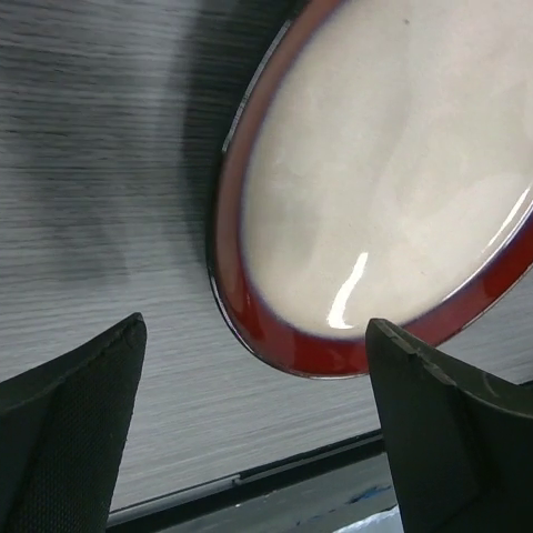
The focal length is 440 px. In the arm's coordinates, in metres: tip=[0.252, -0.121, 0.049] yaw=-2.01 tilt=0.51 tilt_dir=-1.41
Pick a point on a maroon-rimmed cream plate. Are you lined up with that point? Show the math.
Maroon-rimmed cream plate: pixel (298, 349)
Spot straight below the gripper: (238, 293)
Gap right in the picture ≈ 0.030 m
Gap up in the picture ≈ -0.045 m
Picture right, in the arm's axes = (cos(yaw), sin(yaw)) = (cos(-2.01), sin(-2.01)) = (-0.425, -0.905)
Picture up, in the arm's axes = (-sin(yaw), cos(yaw)) = (0.905, -0.425)
Move = gap right * picture right + gap up * picture up = 0.030 * (-0.425, -0.905) + (-0.045) * (0.905, -0.425) = (-0.053, -0.008) m
New position = tip + move = (0.252, -0.121) + (-0.053, -0.008) = (0.199, -0.129) m
Distance to move = sqrt((-0.053)^2 + (-0.008)^2) = 0.054 m
Lined up (within 0.02 m)? 0.054 >= 0.02, so no
